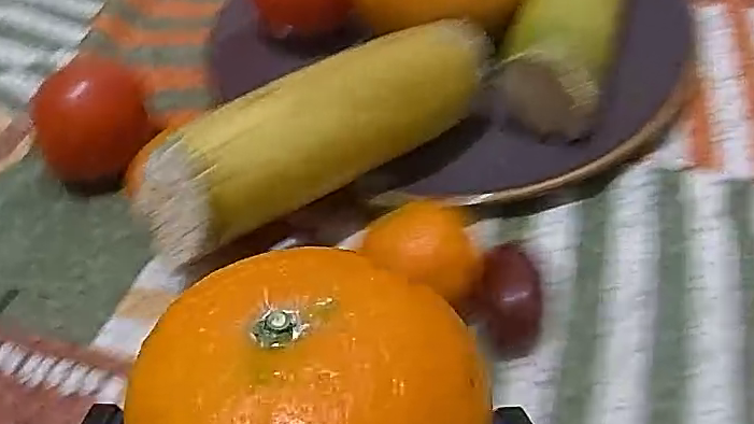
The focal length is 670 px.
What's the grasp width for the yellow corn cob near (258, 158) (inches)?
That'd be about 1.3 in.
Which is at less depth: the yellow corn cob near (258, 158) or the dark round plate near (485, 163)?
Pretty sure it's the yellow corn cob.
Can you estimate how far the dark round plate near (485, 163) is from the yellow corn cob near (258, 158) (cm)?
Close to 7.5 cm.
